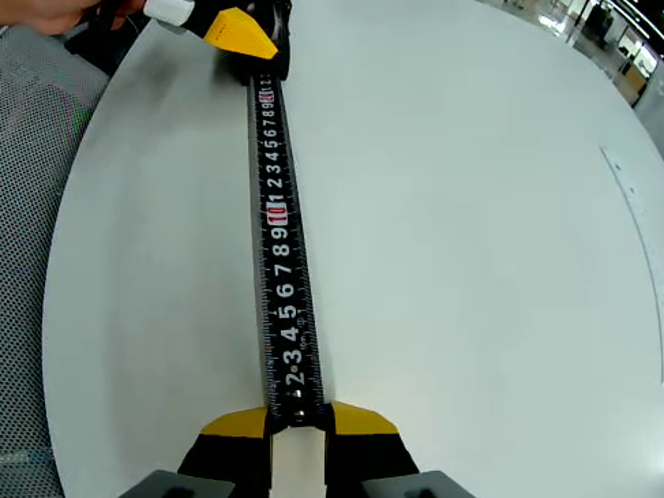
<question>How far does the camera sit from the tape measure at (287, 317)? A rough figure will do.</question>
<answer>Maybe 12 centimetres.</answer>
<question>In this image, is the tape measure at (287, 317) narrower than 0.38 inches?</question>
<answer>No</answer>
